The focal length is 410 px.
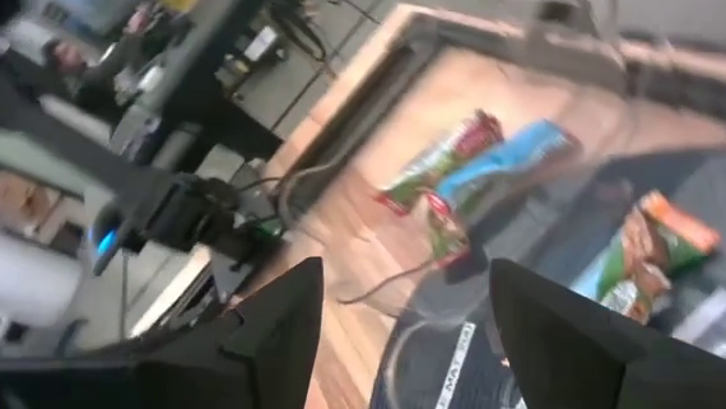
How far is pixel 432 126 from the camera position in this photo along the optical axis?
0.44 meters

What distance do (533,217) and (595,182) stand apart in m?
0.05

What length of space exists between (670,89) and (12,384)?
0.36 m

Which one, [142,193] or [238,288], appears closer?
[142,193]

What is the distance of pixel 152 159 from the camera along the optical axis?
89.2cm

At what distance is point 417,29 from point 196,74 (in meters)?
0.48

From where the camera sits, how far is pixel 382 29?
0.60 meters

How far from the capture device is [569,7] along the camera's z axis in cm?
35.2

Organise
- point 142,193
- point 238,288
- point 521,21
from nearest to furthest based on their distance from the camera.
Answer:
1. point 521,21
2. point 142,193
3. point 238,288

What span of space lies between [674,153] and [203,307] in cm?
53.3

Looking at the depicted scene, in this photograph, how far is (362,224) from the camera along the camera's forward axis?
1.471ft

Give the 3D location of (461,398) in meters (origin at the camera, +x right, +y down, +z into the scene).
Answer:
(0.069, 0.136, 0.288)

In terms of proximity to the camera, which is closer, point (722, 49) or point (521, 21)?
point (722, 49)

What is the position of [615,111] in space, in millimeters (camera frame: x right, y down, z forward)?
(193, -71, 311)

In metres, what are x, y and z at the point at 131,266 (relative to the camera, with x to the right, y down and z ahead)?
(-1.900, 0.514, 3.402)

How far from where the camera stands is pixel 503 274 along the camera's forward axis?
9.6 cm

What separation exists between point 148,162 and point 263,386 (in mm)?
959

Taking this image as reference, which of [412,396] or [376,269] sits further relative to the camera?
[376,269]

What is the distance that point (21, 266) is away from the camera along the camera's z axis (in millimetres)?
3321

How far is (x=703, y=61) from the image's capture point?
0.877 feet

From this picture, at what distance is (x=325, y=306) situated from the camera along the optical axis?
16.85 inches

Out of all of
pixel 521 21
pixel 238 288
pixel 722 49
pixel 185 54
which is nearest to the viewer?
pixel 722 49

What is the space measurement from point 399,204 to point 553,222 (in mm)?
132
